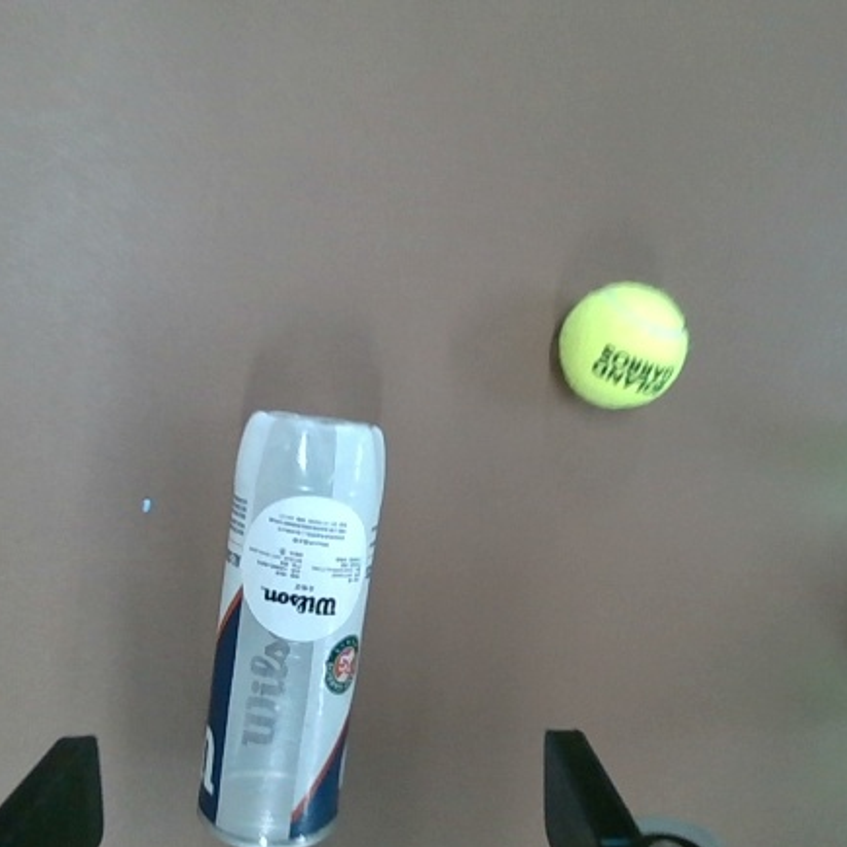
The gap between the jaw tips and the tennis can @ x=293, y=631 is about 20 centimetres.
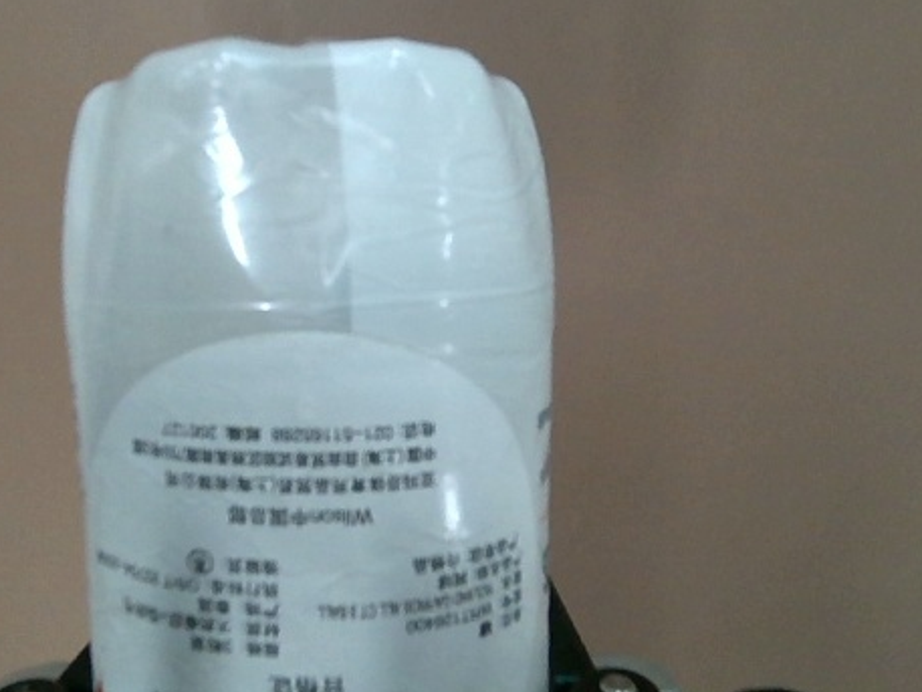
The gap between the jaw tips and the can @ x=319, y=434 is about 8 centimetres.
